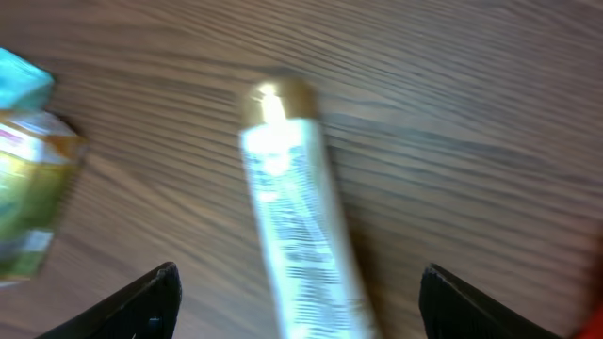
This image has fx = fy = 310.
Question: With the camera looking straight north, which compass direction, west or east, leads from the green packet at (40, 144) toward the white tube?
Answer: east

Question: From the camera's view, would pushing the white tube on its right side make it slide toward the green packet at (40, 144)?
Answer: yes

